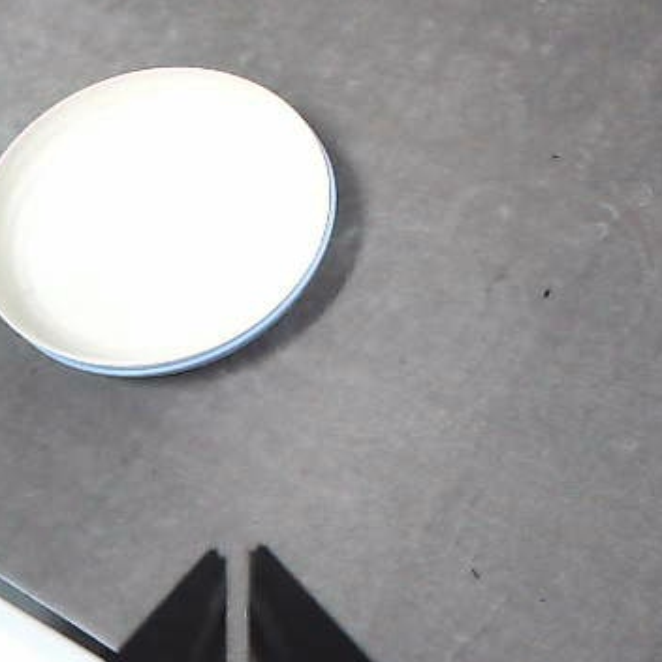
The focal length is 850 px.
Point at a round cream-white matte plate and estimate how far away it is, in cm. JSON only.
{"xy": [157, 215], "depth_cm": 49.3}
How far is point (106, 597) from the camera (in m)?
0.407
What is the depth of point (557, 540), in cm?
37.2
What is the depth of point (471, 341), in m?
0.423
